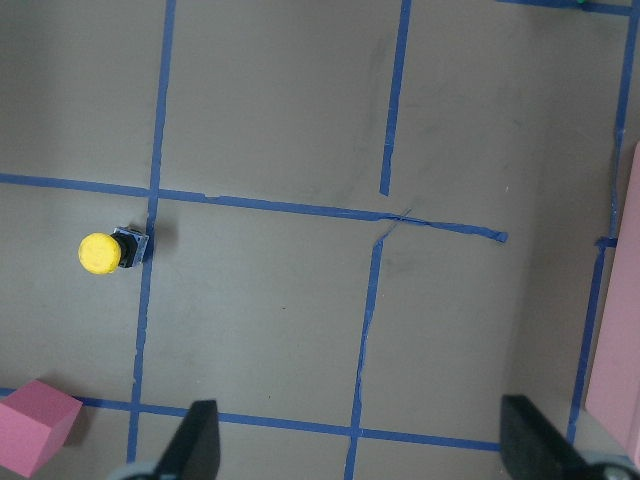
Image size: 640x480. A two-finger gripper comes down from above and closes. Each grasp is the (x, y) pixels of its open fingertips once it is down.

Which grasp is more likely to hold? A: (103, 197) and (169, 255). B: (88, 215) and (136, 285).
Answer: B

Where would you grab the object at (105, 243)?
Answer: [[105, 220], [119, 280]]

